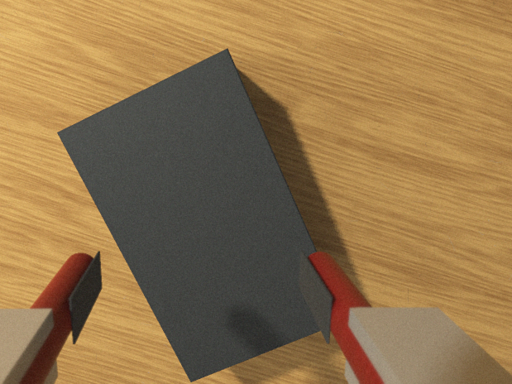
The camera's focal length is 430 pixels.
Q: how far from the box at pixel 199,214 are the gripper tips right now
In cm, please. Digits only.
A: 8
Q: gripper to the spot at pixel 461,284 move?? left right up down fwd back
In cm, please.
A: 18 right, 7 down and 13 forward
Q: In gripper-forward terms, how far away is the spot at pixel 436,204 from the tips? In cm, please. Digits only.
A: 13
